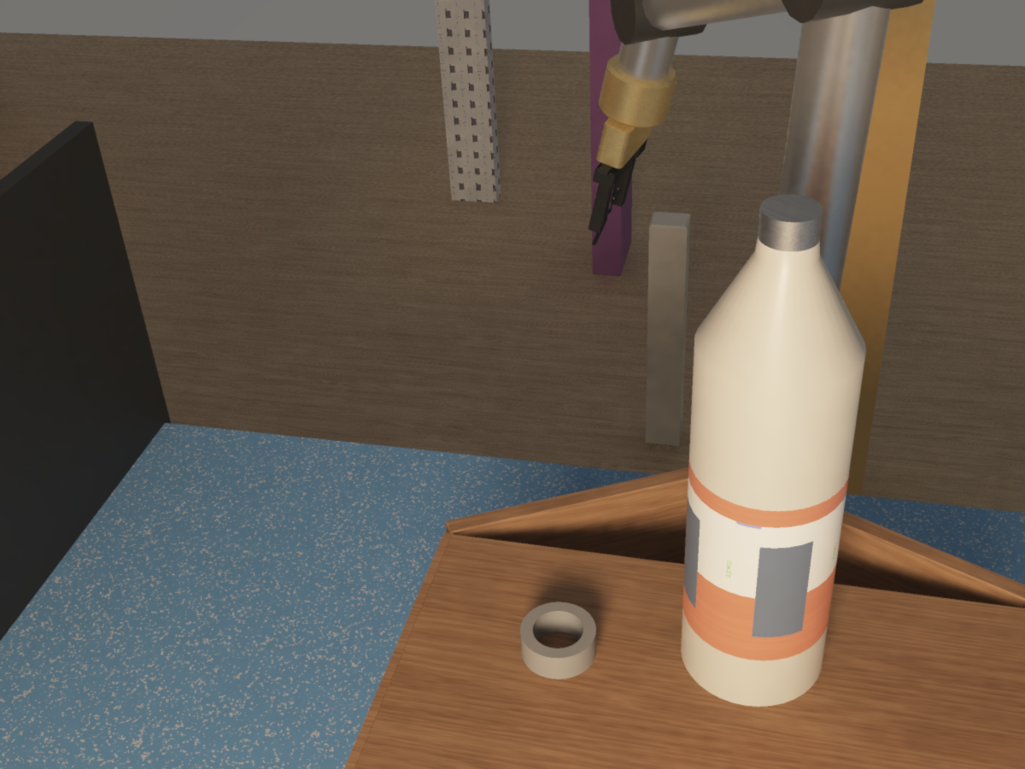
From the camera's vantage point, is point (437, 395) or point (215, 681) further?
point (437, 395)

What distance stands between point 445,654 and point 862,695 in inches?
10.19

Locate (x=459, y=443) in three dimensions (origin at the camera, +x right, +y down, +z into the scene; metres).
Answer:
(-0.128, 0.143, 2.941)

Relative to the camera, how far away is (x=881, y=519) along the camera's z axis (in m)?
1.275

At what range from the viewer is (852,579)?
0.887 metres

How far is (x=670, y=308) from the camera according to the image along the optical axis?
267.7 cm

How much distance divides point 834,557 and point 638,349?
2.551m

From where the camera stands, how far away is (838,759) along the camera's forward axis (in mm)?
704

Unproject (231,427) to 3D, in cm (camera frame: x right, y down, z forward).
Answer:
(-69.7, 10.7, 304.0)

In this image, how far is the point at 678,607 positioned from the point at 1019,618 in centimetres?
21.7

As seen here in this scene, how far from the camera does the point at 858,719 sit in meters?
0.727

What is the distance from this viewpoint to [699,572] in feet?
2.314

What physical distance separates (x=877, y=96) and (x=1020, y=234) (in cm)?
202.6

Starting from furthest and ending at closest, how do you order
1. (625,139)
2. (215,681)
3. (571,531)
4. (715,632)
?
(625,139), (215,681), (571,531), (715,632)

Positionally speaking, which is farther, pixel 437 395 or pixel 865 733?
pixel 437 395

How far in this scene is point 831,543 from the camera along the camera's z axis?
0.682 metres

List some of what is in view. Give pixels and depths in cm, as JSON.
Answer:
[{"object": "bottle", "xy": [769, 465], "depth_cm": 63.3}]

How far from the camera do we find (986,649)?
0.766 metres
